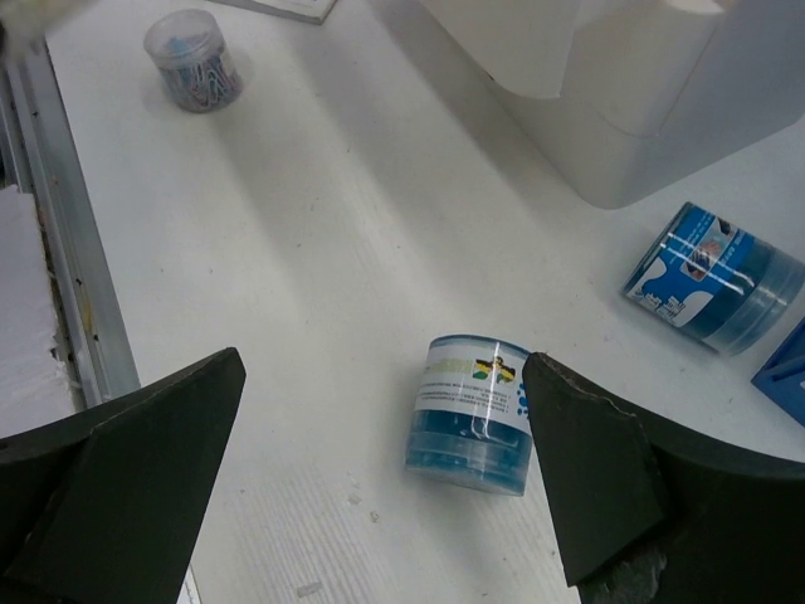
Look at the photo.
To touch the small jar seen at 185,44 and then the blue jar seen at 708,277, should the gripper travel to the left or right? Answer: right
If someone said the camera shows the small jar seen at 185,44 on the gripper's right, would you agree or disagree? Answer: disagree
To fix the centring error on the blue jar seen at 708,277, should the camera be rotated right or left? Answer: right
